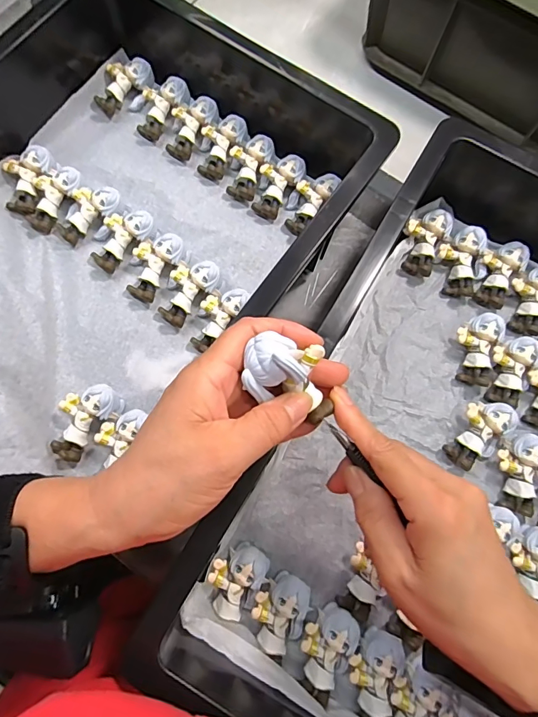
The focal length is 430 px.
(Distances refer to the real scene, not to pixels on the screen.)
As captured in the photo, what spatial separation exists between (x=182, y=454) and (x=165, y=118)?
35.8 centimetres

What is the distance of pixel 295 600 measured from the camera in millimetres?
308

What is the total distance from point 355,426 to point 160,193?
0.293 meters

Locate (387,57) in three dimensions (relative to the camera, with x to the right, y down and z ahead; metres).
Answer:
(0.123, -0.313, 0.448)

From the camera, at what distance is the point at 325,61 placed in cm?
46.1

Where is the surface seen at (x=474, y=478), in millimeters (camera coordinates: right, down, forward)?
(173, 101, 362)

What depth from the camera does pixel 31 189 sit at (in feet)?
1.258

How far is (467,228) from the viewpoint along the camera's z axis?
15.11 inches

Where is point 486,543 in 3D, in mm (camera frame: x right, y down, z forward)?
(102, 87, 203)

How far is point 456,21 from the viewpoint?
0.396 metres

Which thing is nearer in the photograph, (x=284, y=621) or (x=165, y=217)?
(x=284, y=621)

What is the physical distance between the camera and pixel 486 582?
20.0 cm

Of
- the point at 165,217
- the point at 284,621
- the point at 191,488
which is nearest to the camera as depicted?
the point at 191,488

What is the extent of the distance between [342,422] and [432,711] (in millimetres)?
226

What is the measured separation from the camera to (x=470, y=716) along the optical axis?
29.8cm

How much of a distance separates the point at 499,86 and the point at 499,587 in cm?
45.7

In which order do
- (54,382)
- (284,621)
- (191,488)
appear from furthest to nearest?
(54,382) → (284,621) → (191,488)

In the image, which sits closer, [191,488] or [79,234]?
[191,488]

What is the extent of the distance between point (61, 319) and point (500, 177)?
421mm

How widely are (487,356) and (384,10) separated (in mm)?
346

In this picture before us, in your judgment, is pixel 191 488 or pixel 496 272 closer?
pixel 191 488

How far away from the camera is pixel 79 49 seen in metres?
0.420

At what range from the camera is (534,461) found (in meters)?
0.342
